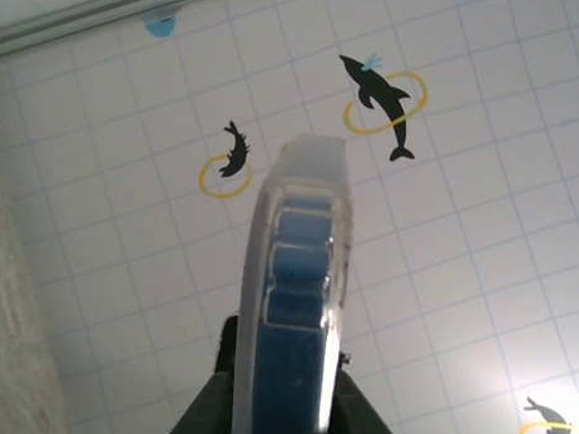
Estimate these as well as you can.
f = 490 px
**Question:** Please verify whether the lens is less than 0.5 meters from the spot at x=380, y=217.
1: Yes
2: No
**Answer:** 2

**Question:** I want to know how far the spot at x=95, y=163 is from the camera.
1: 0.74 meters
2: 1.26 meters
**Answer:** 1

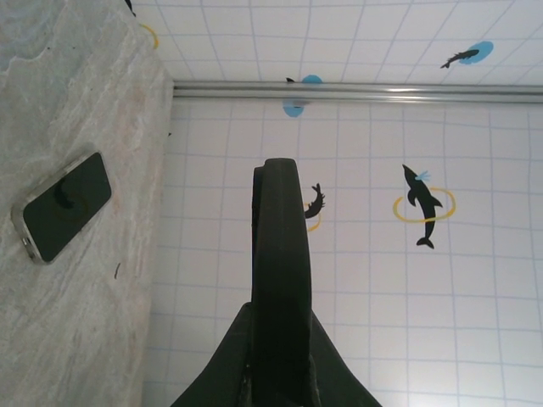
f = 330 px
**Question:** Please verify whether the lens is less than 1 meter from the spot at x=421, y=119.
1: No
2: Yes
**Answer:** 2

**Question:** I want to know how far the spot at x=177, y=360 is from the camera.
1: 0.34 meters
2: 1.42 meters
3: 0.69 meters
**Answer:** 3

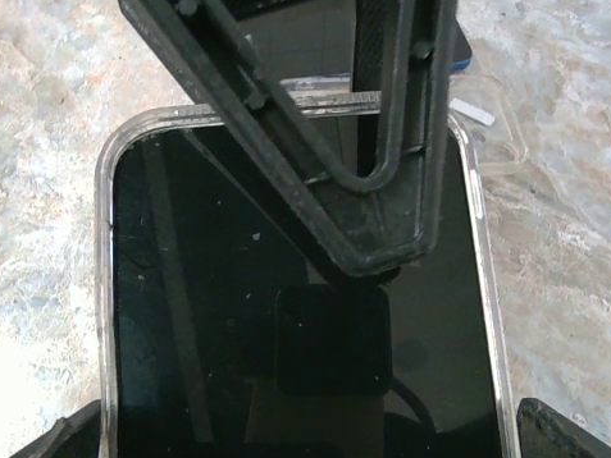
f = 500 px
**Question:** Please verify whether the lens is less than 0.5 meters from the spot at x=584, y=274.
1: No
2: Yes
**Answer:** 2

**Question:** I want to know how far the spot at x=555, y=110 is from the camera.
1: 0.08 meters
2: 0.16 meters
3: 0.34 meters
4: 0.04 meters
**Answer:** 3

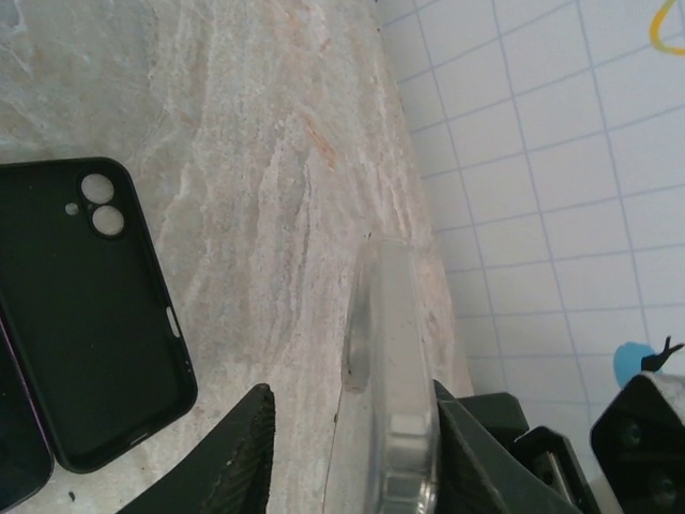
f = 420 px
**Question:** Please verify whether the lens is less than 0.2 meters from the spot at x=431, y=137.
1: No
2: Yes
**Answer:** 1

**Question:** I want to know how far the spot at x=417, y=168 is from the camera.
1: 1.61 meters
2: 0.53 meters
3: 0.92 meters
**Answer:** 2

